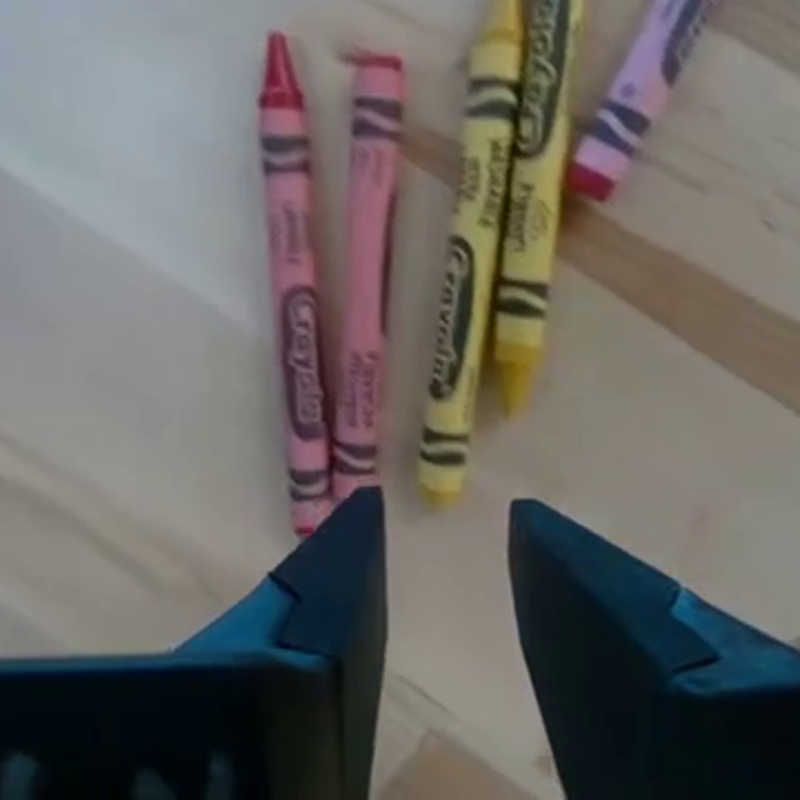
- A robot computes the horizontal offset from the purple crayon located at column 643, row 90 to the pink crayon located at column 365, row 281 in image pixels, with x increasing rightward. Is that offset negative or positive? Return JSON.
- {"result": "negative"}
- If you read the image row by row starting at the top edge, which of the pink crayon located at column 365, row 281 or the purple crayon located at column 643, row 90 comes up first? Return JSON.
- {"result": "the purple crayon"}
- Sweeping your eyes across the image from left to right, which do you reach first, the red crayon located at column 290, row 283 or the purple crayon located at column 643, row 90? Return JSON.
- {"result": "the red crayon"}
